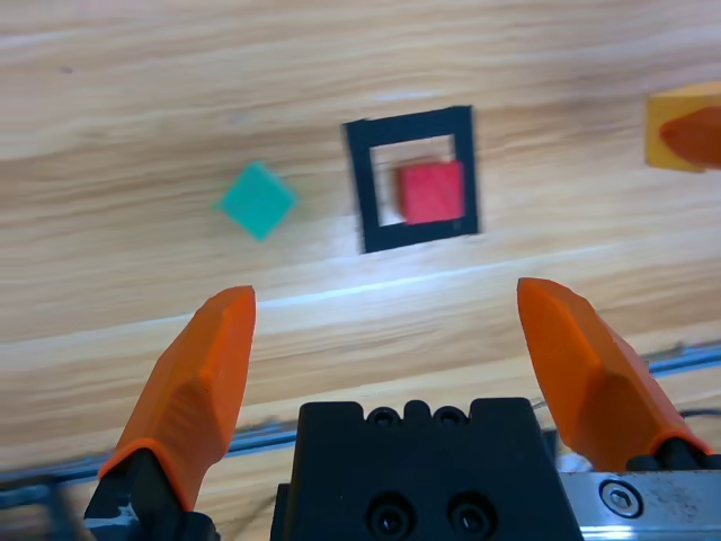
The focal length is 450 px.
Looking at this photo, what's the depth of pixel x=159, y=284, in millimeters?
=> ~355 mm.
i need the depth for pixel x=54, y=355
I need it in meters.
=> ~0.361 m.
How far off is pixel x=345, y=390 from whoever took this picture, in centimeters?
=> ~39.5 cm.
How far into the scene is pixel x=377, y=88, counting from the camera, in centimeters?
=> ~33.2 cm.
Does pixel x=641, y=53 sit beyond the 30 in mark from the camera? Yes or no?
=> No.
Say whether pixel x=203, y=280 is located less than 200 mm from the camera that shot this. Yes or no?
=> No.
